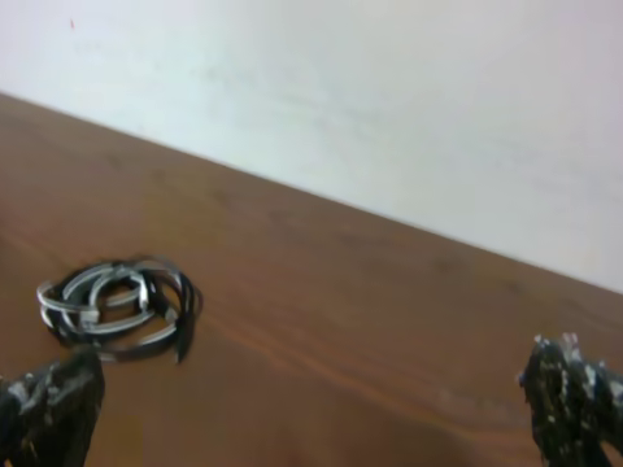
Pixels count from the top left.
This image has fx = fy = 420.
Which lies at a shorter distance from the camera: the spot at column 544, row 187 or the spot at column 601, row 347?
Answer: The spot at column 601, row 347
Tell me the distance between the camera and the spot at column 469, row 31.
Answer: About 50.9 centimetres
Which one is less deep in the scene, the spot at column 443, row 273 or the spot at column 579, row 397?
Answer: The spot at column 579, row 397
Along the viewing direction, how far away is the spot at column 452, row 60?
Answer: About 52.7 centimetres
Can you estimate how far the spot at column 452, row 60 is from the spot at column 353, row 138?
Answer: About 16.4 centimetres
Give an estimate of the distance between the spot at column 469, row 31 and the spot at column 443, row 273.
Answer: About 29.8 centimetres
